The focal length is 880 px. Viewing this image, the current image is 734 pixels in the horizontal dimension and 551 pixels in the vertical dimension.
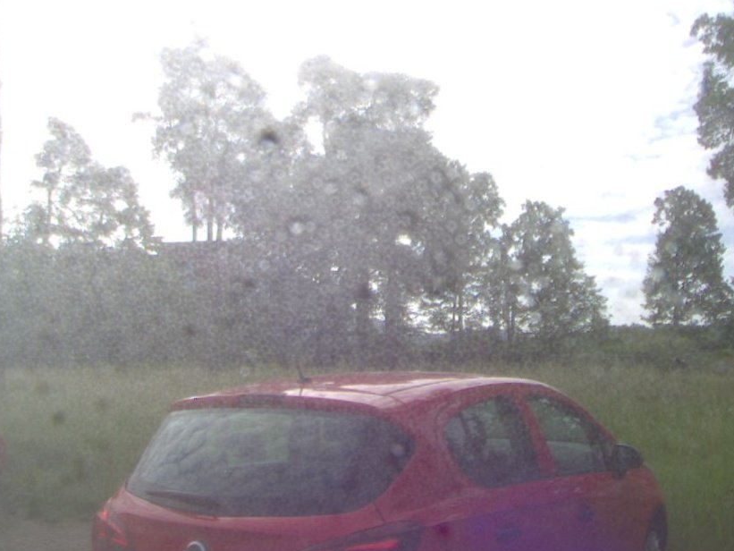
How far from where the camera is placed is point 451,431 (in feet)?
11.3

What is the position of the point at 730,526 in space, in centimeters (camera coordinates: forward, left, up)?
(603, -256, -169)

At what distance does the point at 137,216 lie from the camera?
235 feet

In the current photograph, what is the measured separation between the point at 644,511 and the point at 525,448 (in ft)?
4.08

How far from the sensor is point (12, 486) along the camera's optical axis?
9940 millimetres

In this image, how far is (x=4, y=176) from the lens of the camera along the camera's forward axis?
26233 mm

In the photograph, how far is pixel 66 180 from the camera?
77.6m

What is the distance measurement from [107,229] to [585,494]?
70.8 meters

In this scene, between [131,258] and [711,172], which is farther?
[131,258]

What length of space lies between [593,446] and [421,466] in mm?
1833

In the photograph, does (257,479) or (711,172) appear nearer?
(257,479)

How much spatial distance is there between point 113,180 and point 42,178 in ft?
22.4

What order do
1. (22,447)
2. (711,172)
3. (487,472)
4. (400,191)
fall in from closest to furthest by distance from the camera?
1. (487,472)
2. (22,447)
3. (711,172)
4. (400,191)

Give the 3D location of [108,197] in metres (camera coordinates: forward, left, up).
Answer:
(73.75, 21.42, 6.12)

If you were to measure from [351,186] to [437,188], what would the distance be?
7.34 m

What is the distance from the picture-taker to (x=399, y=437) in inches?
124

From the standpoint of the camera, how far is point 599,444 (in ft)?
15.4

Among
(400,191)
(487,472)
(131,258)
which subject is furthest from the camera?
(131,258)

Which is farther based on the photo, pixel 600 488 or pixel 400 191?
pixel 400 191

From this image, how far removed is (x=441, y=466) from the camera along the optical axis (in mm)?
3246

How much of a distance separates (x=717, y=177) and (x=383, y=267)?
27.8 m

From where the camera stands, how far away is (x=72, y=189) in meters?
75.9

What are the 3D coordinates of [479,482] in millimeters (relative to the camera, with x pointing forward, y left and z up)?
(3421, -447, -791)
